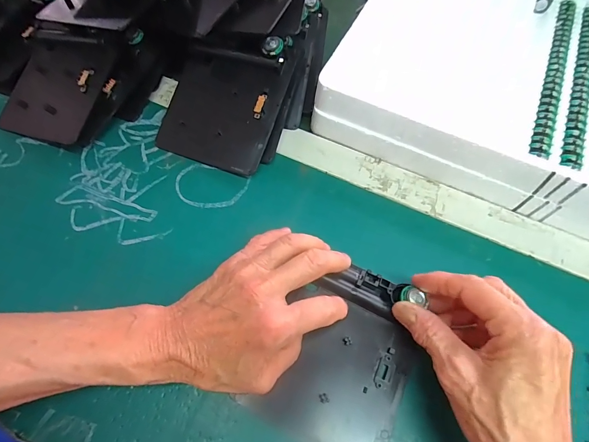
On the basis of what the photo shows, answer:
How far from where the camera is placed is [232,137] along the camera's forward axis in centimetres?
31.6

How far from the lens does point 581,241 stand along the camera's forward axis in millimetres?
322

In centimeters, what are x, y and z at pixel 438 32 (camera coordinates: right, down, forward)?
(15.1, -20.1, 37.4)

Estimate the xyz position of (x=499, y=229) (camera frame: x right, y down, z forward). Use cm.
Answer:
(18.1, 0.7, 31.9)

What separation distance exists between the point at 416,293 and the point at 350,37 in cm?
25.1

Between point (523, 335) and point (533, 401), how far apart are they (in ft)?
0.104

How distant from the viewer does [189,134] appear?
1.064ft

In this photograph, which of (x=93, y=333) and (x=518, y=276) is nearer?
(x=93, y=333)

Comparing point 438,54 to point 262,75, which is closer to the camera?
point 262,75

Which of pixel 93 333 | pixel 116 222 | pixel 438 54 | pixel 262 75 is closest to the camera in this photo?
pixel 93 333

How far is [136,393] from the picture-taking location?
0.752ft

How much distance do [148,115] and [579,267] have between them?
0.424m

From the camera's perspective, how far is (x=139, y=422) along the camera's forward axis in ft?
0.726

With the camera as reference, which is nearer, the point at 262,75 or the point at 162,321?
the point at 162,321

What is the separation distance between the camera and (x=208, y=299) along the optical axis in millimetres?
223

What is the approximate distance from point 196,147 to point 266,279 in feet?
0.553

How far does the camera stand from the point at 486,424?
0.609 ft

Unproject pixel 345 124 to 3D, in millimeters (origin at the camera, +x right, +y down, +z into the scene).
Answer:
(47, -93, 329)

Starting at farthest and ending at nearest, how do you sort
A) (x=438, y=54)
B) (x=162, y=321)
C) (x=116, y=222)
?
(x=438, y=54) > (x=116, y=222) > (x=162, y=321)

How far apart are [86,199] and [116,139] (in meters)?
0.072

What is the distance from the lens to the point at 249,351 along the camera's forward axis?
205mm

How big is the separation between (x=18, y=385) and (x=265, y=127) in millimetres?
260

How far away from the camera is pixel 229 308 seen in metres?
0.212
